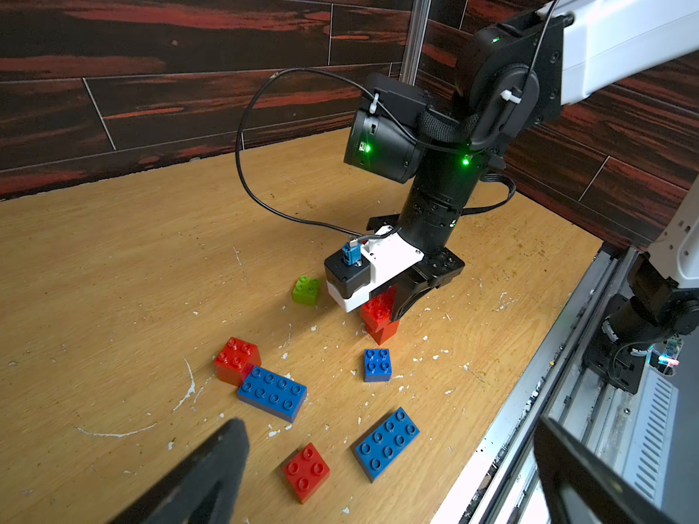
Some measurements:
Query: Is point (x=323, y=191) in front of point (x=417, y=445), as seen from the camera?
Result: No
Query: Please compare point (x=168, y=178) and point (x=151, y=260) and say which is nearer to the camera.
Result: Point (x=151, y=260)
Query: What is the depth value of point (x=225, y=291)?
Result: 16.8in
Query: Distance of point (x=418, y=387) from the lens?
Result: 13.9in
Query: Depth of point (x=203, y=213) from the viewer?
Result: 20.9in
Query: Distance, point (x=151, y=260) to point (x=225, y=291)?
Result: 4.7in
